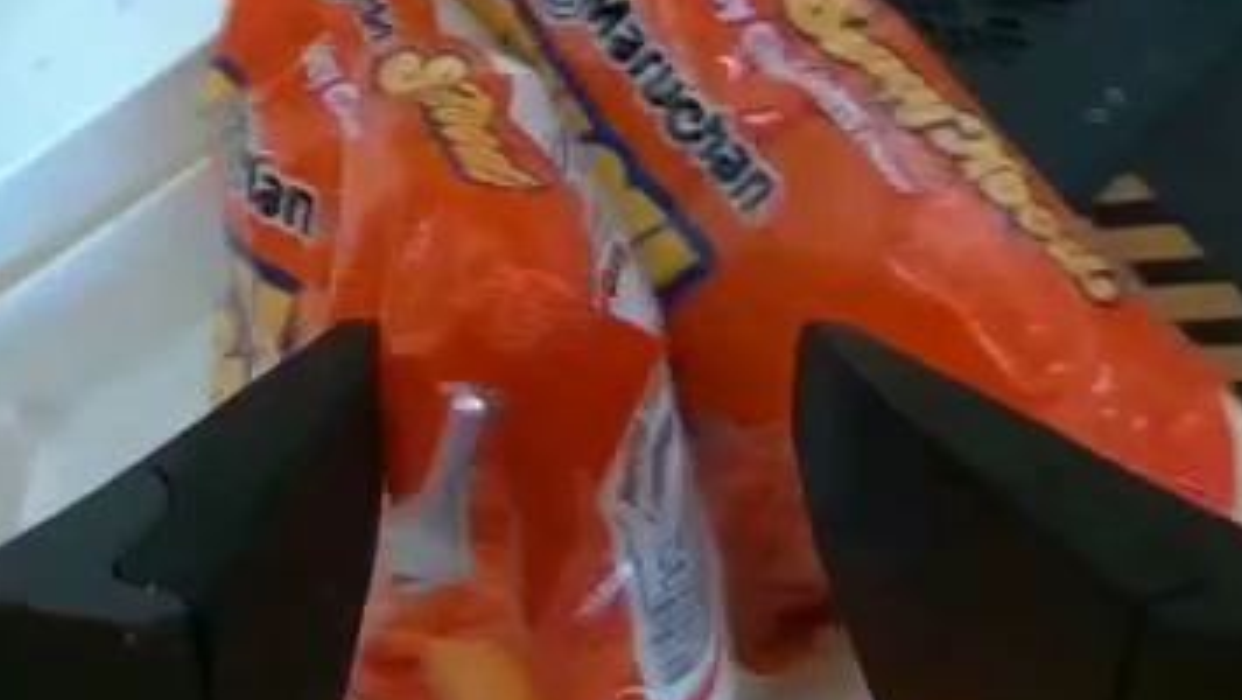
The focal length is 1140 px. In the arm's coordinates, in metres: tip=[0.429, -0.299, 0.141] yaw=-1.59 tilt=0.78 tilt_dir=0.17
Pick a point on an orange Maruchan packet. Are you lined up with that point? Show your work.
Orange Maruchan packet: at (830, 201)
Where the gripper would land if lowered vertically: (599, 378)
Offset right in the picture ≈ 0.027 m
Offset up in the picture ≈ 0.030 m
Picture right, in the arm's axes = (cos(yaw), sin(yaw)) = (cos(-1.59), sin(-1.59)) = (-0.019, -1.000)
Picture up, in the arm's axes = (-sin(yaw), cos(yaw)) = (1.000, -0.019)
Move = offset right × picture right + offset up × picture up = 0.027 × (-0.019, -1.000) + 0.030 × (1.000, -0.019) = (0.029, -0.028) m
New position = tip + move = (0.429, -0.299) + (0.029, -0.028) = (0.458, -0.327) m
Distance to move = √(0.029² + (-0.028)²) = 0.040 m
Lined up (within 0.02 m)? 0.040 ≥ 0.02, so no
